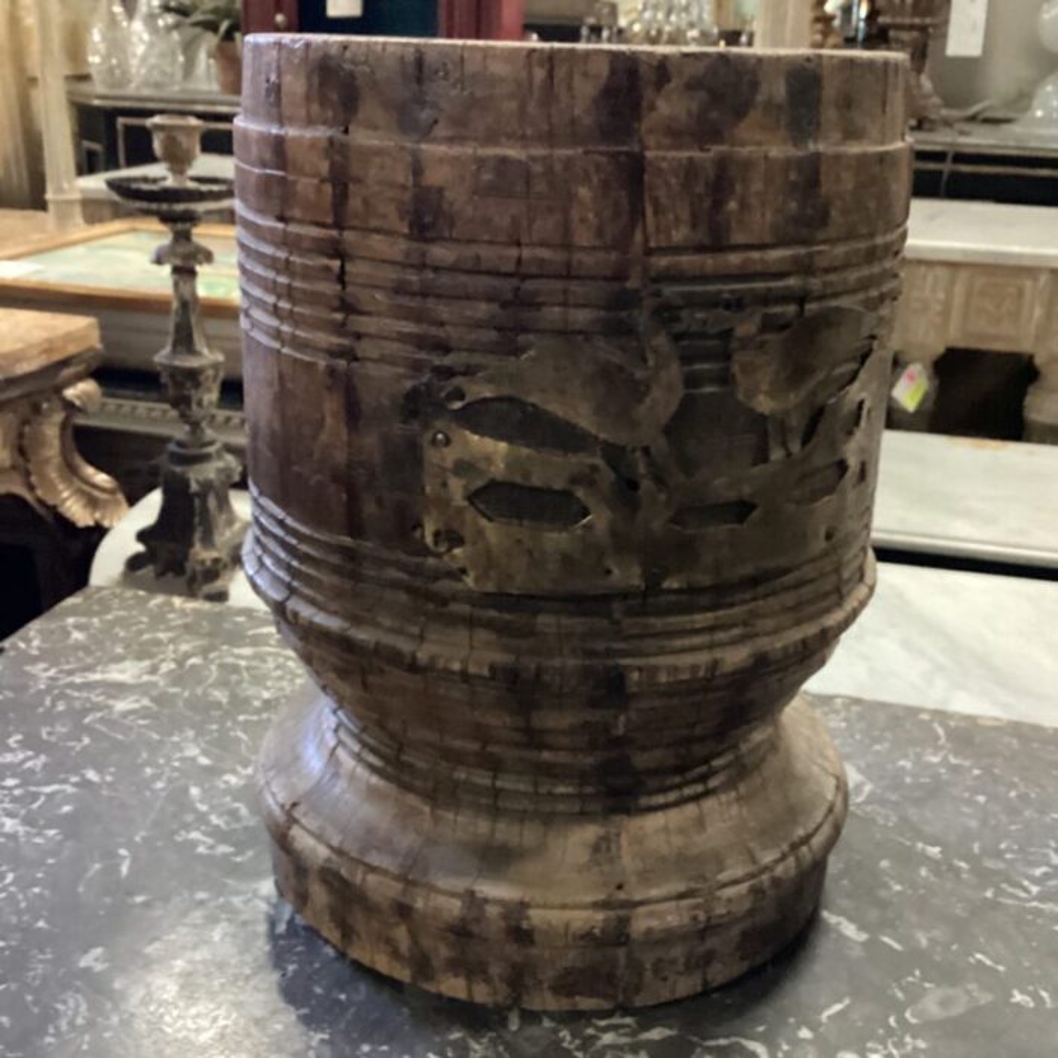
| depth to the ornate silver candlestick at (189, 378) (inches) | 59 |
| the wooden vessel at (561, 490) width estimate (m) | 0.26 |
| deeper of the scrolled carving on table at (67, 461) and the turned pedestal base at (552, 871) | scrolled carving on table |
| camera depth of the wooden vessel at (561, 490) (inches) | 33 |
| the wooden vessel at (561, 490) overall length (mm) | 406 |
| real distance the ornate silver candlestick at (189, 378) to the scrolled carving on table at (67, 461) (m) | 0.35 |
